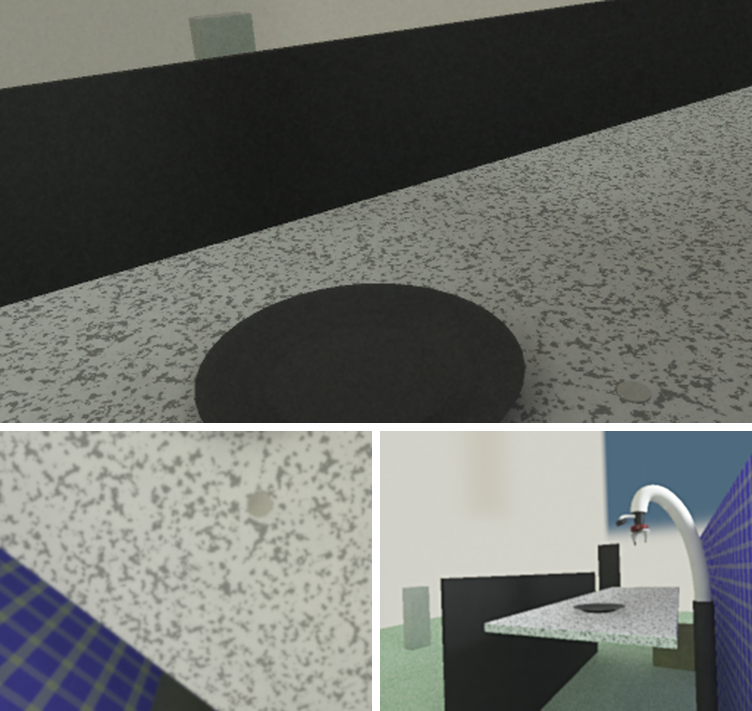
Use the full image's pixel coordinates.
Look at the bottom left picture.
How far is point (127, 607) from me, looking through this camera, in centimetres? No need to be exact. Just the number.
42
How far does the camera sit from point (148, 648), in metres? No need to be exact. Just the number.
0.43
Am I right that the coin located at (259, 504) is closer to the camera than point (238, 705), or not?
yes
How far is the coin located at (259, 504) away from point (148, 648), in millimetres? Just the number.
180
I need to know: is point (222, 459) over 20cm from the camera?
yes
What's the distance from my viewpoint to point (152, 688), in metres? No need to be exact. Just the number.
0.75
